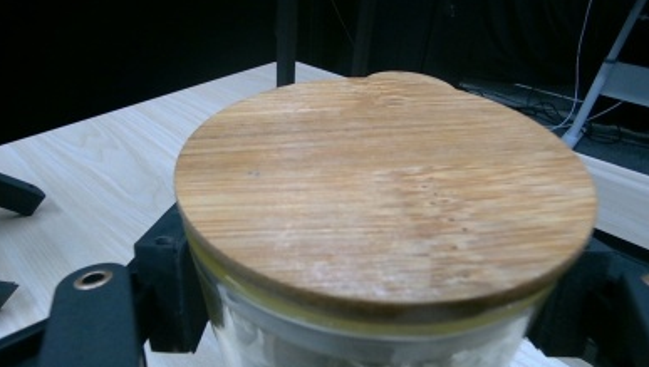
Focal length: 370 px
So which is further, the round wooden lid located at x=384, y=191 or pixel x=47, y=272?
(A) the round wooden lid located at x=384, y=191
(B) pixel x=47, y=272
B
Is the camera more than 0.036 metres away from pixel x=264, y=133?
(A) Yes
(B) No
A
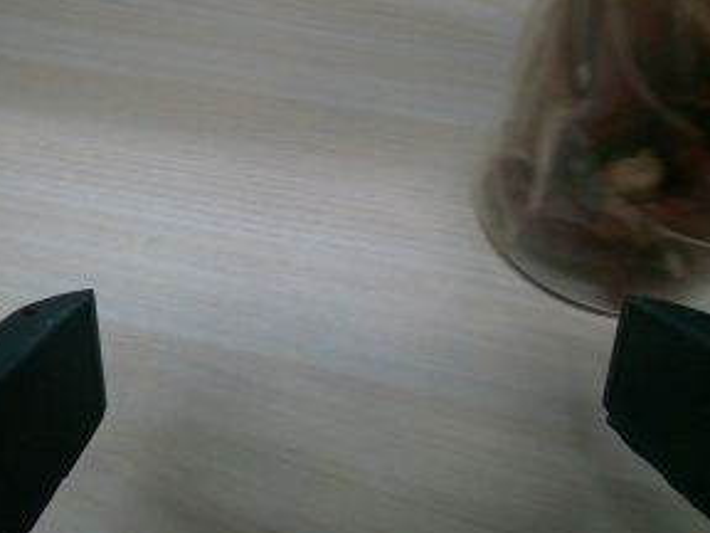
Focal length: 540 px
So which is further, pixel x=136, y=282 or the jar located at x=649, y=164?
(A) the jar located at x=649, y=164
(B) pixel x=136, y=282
B
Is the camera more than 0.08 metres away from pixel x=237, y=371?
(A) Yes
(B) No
A
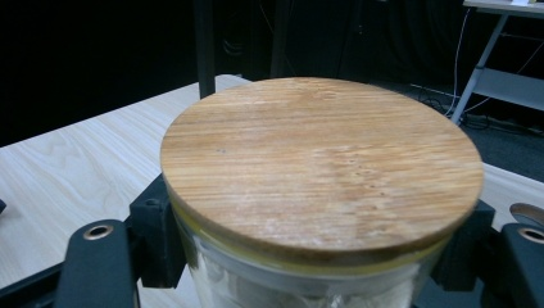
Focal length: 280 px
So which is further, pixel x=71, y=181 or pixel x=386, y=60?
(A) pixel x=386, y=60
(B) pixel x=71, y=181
A
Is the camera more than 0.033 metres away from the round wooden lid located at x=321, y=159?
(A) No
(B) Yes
B
